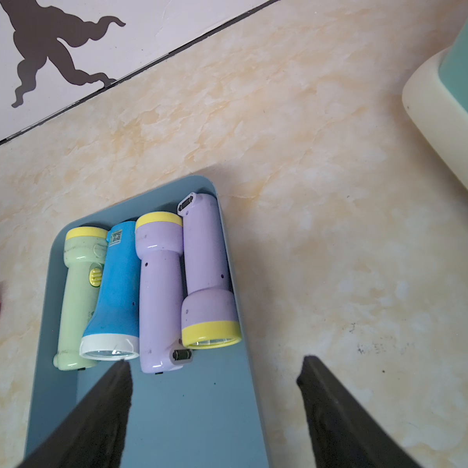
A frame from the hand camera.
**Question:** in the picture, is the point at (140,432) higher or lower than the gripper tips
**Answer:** Lower

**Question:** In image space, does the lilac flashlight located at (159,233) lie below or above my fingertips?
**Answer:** Above

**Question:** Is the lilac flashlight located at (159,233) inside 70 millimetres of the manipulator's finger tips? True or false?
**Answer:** False

